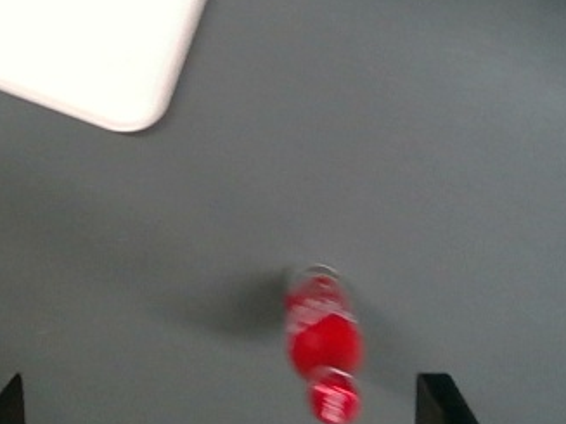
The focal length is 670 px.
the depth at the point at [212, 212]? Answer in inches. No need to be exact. 22
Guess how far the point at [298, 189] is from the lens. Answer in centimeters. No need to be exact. 57
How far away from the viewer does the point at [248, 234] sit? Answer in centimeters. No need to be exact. 58
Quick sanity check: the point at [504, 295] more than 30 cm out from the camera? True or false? True
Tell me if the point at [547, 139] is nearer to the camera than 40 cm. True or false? False
